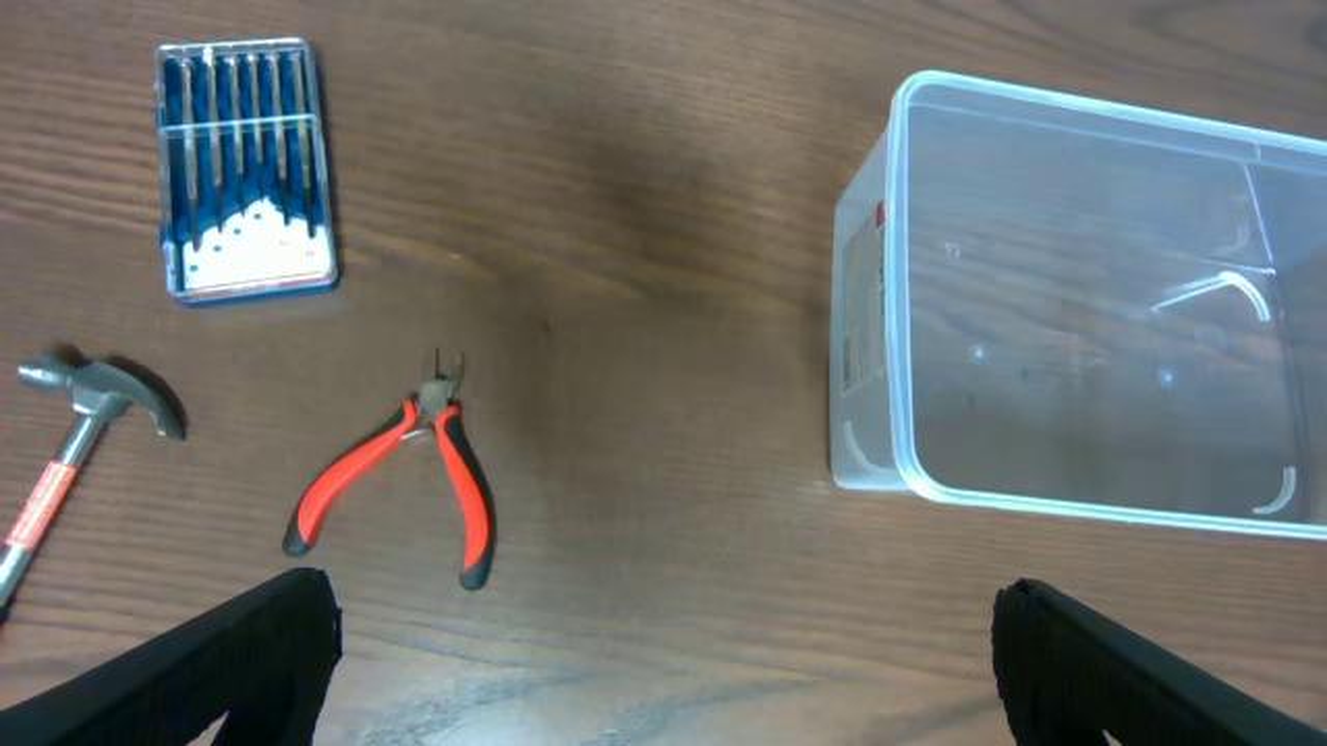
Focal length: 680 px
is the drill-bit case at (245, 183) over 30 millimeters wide Yes
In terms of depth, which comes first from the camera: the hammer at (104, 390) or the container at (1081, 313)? the hammer
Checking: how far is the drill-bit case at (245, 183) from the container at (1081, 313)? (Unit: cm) Best guess: 44.9 centimeters.
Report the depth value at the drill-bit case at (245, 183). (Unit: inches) It's roughly 12.7 inches from the lens.
